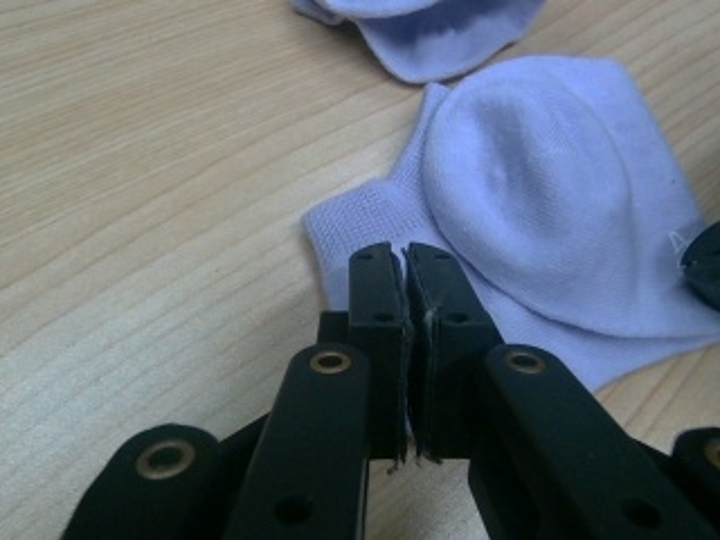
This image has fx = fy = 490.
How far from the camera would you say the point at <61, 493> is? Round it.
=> 0.10 meters
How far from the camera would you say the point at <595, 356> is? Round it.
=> 0.12 meters
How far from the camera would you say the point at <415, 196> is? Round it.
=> 0.12 meters
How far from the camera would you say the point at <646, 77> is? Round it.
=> 0.17 meters
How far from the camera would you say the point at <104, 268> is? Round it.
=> 0.12 meters
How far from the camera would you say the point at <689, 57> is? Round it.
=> 0.18 meters
